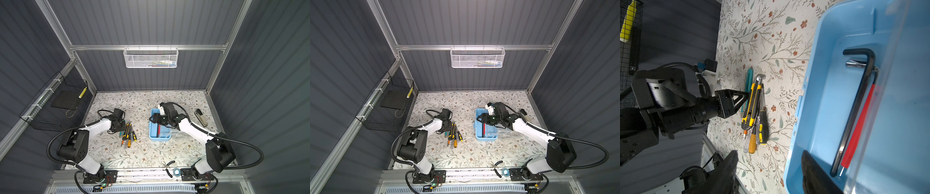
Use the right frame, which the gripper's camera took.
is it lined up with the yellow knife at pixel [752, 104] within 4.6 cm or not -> no
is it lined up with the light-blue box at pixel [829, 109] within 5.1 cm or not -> no
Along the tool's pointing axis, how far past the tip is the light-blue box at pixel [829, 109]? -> 0.104 m along the approach axis.
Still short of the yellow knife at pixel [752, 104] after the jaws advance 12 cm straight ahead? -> yes
